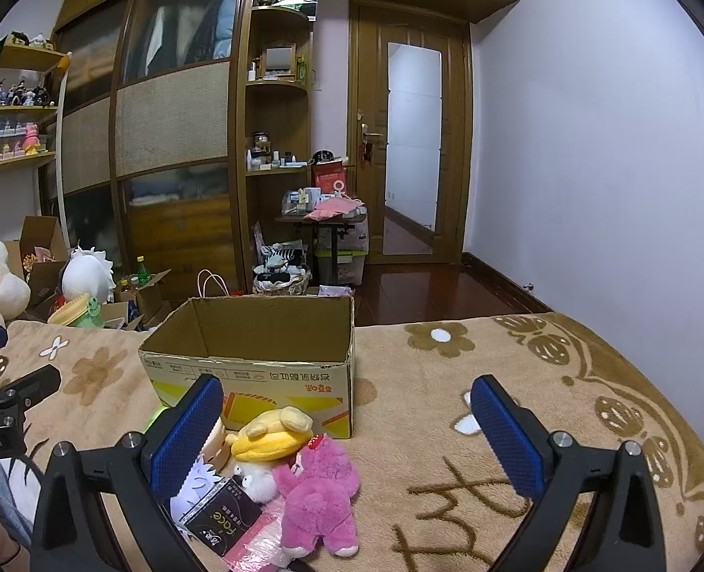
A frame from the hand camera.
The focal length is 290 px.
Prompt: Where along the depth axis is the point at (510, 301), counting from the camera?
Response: It's 65.2 in away.

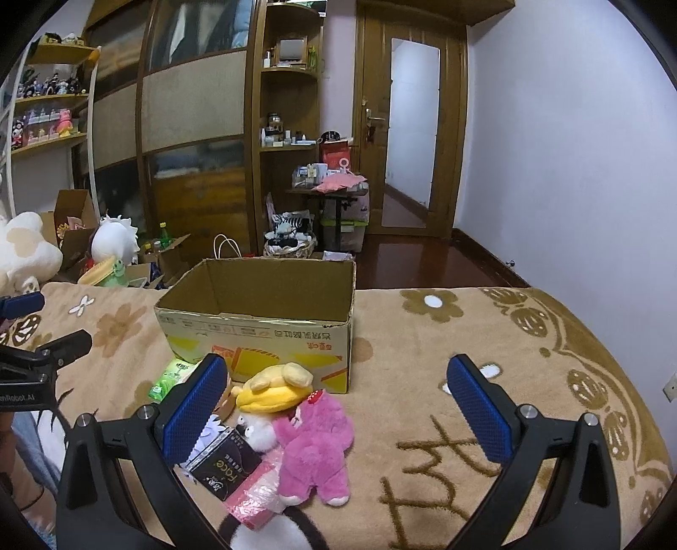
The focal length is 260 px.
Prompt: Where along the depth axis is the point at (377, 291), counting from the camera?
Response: It's 19.6 in away.

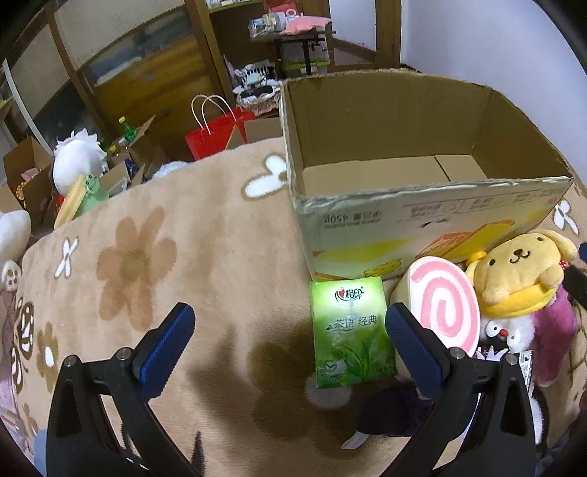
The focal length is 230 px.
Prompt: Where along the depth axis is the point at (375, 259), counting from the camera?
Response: It's 5.3 in away.

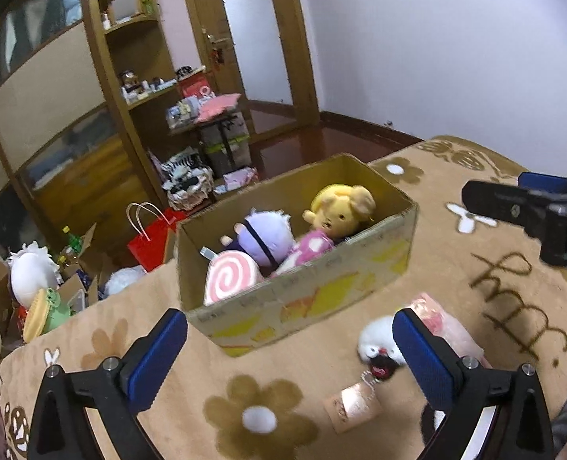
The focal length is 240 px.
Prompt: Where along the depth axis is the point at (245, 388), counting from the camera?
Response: It's 8.8 in away.

